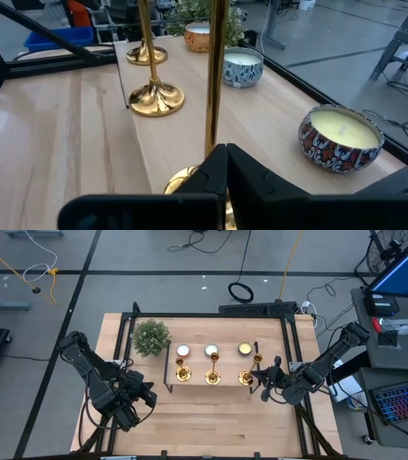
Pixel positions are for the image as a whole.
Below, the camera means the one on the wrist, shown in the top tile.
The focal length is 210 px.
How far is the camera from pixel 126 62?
33.5cm

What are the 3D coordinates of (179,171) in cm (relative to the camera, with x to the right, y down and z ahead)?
(-2.1, 4.9, 17.8)

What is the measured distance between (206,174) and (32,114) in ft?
1.775

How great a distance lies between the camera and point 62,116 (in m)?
0.452

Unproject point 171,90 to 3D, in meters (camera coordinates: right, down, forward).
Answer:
(-0.040, -0.030, 0.256)

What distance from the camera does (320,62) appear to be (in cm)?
272.9

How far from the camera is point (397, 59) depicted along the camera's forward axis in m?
2.306

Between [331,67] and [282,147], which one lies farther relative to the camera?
[331,67]

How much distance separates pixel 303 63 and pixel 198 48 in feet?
8.792

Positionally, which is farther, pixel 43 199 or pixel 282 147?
pixel 43 199

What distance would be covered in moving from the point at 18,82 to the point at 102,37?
185.1 cm

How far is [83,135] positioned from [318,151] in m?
0.409

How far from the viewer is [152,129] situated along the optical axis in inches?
8.57

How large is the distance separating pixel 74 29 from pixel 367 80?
10.869 ft

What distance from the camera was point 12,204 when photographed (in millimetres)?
302

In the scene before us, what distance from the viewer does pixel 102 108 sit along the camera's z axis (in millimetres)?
481

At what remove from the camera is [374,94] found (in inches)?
85.73

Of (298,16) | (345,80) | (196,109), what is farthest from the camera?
(298,16)

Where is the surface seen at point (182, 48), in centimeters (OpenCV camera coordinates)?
(-4.0, -12.5, 38.9)

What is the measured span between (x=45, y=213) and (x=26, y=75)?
460mm

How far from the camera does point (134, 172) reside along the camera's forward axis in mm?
350

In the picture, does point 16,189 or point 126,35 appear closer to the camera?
point 16,189

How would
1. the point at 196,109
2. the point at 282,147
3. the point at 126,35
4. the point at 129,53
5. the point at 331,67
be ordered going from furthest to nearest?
the point at 331,67
the point at 126,35
the point at 129,53
the point at 196,109
the point at 282,147
